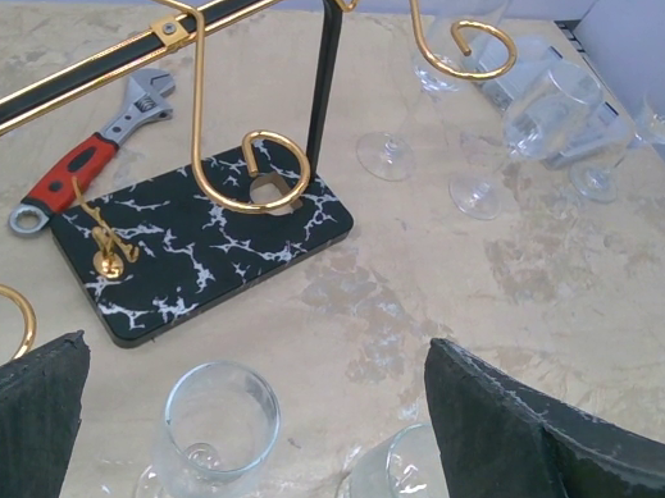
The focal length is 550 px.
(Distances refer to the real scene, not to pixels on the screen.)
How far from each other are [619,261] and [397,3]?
476mm

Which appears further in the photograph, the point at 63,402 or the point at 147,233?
the point at 147,233

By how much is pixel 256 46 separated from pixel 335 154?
0.620ft

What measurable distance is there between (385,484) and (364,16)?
0.68 m

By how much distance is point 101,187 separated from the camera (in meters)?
0.52

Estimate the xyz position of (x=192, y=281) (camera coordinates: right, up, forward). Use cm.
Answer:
(-12.2, -2.8, 47.1)

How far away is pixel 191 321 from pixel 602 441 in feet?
1.39

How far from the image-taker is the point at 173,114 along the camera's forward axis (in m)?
0.59

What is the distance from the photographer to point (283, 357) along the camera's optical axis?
18.98 inches

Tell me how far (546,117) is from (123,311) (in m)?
0.43

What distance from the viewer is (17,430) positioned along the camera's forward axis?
0.332ft

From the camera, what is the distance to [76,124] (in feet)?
1.78

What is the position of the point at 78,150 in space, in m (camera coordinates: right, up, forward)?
(-0.245, 0.095, 0.511)

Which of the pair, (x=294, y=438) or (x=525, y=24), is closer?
(x=294, y=438)

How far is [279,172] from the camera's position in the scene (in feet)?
1.87

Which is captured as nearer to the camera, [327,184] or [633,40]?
[327,184]

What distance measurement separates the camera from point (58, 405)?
121 millimetres

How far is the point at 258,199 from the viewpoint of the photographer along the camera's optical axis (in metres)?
0.56

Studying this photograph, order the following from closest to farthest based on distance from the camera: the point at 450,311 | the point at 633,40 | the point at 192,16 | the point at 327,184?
the point at 192,16 → the point at 450,311 → the point at 327,184 → the point at 633,40

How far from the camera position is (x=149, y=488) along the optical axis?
15.40 inches

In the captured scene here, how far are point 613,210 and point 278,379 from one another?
1.696 ft

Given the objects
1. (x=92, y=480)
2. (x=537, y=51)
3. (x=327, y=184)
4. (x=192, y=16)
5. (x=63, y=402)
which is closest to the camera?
(x=63, y=402)

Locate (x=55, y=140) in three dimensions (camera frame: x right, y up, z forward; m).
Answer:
(-0.276, 0.109, 0.527)
